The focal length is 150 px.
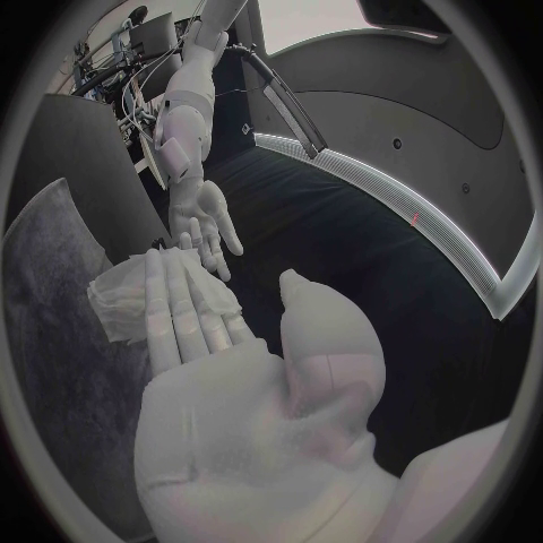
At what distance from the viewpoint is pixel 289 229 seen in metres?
1.211

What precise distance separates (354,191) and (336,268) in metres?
0.841

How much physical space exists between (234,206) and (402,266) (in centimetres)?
154.7

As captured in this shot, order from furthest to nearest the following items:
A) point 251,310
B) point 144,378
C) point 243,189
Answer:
point 243,189 → point 251,310 → point 144,378

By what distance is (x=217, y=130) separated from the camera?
2.031 metres

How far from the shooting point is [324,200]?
4.344 feet

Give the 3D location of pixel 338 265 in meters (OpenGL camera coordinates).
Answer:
(0.488, 0.035, -0.979)

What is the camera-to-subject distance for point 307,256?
41.66 inches

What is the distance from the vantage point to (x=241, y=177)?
71.09 inches

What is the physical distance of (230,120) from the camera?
6.737 feet

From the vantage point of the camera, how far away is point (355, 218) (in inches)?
45.29

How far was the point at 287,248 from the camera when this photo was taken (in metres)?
1.120

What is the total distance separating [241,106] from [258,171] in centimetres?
131.2

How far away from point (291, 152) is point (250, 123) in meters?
1.080

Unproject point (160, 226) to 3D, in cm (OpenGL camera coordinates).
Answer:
(-46.1, 15.4, -54.5)

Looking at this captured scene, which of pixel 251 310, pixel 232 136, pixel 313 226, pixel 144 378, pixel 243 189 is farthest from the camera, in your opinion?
pixel 232 136

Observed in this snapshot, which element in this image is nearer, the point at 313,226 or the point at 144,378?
the point at 144,378

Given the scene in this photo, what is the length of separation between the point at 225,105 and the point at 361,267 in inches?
108.40

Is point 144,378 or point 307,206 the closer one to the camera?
point 144,378

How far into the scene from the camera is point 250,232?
1260mm

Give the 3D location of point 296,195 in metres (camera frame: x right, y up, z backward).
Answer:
(0.290, 0.609, -1.424)

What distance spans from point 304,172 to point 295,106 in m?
1.187

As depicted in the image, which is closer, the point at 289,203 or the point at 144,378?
the point at 144,378
